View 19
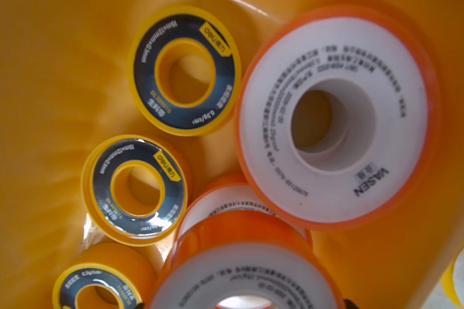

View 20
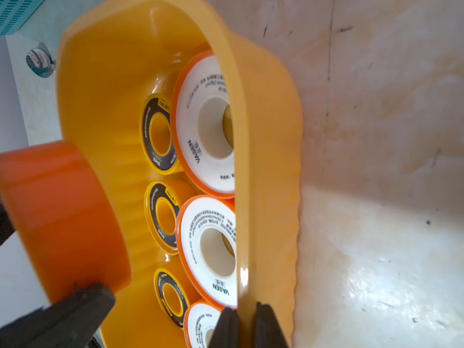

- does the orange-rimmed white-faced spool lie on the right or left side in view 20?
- left
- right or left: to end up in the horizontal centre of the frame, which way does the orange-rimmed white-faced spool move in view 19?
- left
